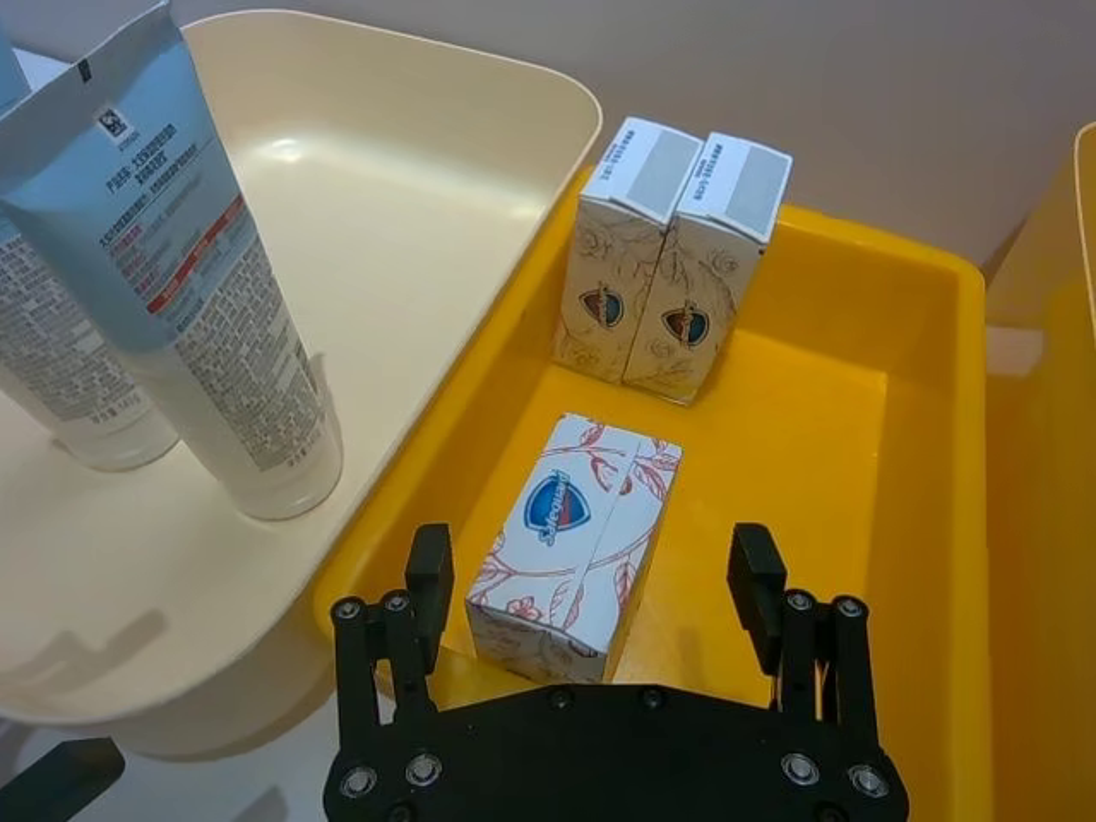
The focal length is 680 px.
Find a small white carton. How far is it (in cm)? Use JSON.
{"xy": [572, 540], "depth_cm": 16.2}
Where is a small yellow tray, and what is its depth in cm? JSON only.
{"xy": [857, 446], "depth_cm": 30.9}
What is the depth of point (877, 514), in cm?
28.1
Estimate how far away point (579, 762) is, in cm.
11.0
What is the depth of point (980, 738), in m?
0.170
